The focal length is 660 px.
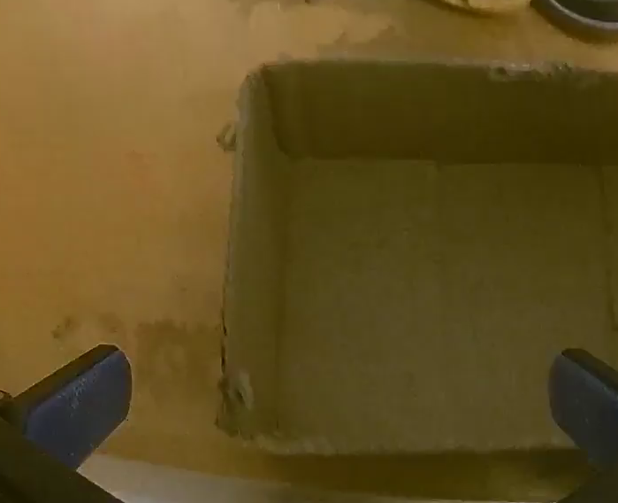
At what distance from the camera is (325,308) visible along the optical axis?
10.57 inches

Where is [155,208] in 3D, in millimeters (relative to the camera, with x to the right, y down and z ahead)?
(-70, -19, 294)

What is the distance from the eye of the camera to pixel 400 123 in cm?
26.0

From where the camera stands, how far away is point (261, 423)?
22.0 cm

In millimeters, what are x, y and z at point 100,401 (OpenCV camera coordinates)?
(-41, 29, 122)

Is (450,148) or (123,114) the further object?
(123,114)

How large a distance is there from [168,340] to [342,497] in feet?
0.317

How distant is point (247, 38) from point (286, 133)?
0.280 ft

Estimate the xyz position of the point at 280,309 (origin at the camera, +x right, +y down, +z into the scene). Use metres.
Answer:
(-0.011, 0.023, 0.265)

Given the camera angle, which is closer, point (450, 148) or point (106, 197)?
point (450, 148)

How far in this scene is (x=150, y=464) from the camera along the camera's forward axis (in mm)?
255

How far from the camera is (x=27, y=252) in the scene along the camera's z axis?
29.1 cm

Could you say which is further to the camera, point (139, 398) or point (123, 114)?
point (123, 114)

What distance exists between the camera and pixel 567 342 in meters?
0.257

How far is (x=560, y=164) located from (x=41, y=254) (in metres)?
0.243

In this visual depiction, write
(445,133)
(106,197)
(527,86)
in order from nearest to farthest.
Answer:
(527,86) < (445,133) < (106,197)

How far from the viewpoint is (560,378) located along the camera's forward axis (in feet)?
0.416

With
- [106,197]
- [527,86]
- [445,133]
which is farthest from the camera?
[106,197]

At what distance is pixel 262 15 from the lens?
328mm

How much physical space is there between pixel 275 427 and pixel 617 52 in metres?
0.253

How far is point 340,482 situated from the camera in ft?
0.814

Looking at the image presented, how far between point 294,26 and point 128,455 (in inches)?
8.73

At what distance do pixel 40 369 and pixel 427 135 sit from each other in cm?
19.6
